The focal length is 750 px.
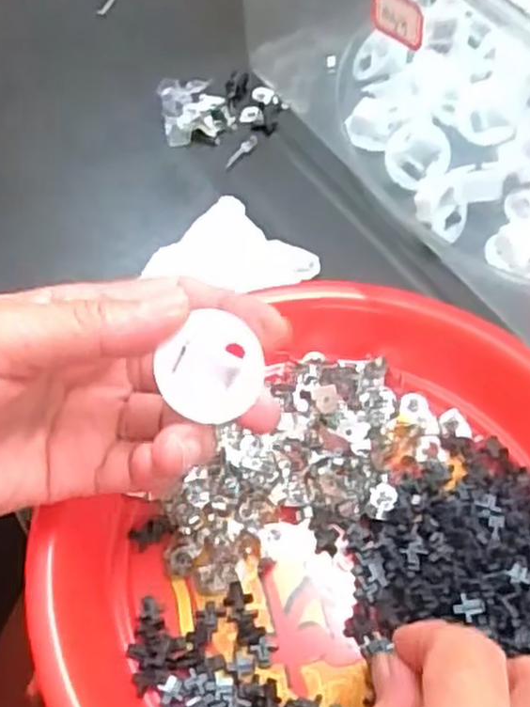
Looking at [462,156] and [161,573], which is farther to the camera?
[462,156]

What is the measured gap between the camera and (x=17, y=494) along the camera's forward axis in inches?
9.40

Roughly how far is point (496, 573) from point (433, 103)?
251 millimetres

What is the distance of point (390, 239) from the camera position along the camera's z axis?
15.31 inches

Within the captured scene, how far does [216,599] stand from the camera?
11.03 inches

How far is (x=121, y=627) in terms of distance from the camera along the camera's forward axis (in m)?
0.270

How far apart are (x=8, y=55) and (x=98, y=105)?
72 millimetres

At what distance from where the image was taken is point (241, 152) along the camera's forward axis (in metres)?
0.410

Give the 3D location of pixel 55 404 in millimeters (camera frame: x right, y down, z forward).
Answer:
(-72, 18, 253)

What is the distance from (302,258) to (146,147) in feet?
0.362

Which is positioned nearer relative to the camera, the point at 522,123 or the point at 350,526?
the point at 350,526

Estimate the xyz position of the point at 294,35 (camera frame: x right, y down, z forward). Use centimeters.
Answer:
(1.6, -18.4, 44.3)

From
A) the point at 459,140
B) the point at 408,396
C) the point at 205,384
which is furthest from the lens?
the point at 459,140

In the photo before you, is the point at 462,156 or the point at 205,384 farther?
the point at 462,156

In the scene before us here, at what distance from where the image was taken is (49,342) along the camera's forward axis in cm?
21.5

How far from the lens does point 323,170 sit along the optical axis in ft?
1.346

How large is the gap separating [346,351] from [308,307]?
26 mm

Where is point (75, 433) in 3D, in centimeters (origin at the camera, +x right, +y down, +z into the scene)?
(-6.4, 2.7, 24.7)

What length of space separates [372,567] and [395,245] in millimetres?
170

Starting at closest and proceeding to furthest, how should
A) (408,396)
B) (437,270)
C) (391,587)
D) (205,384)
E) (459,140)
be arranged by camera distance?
(205,384)
(391,587)
(408,396)
(437,270)
(459,140)

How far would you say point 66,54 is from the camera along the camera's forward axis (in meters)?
0.449

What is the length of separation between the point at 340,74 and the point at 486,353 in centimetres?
19.9

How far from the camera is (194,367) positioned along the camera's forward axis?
23.3cm
